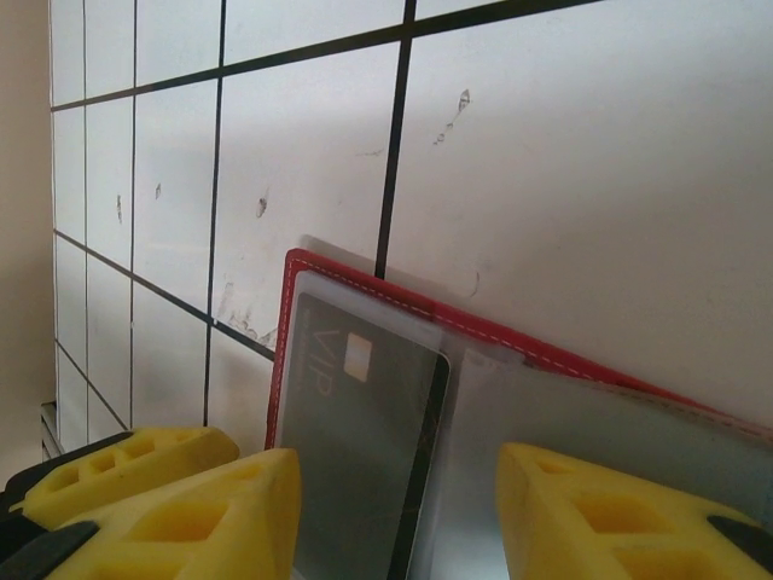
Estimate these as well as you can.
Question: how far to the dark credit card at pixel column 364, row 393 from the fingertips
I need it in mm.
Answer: roughly 34 millimetres

